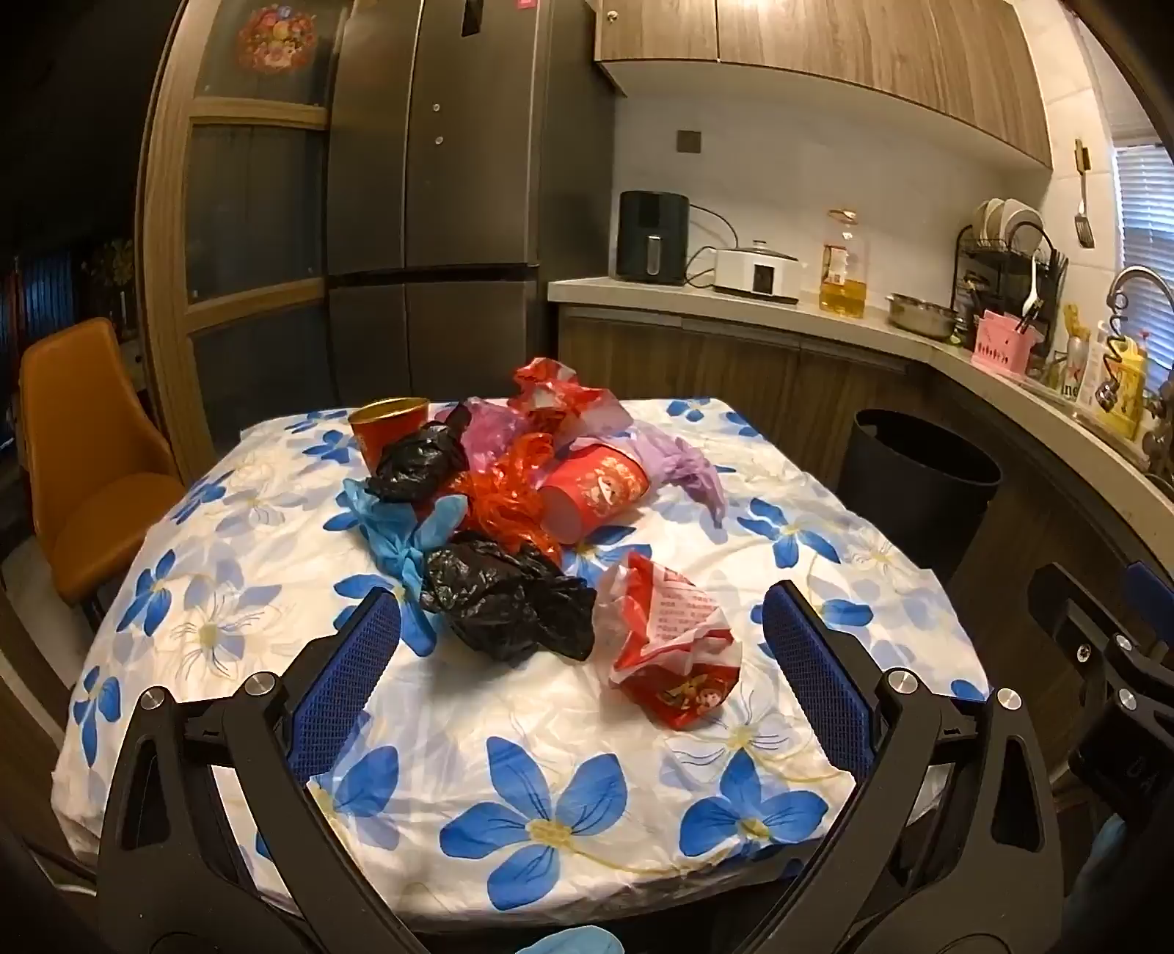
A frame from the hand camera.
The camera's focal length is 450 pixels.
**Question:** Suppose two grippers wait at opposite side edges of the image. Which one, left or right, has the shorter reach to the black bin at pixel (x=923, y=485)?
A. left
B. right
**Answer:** B.

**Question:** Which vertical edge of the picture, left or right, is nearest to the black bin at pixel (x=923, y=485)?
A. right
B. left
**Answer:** A.

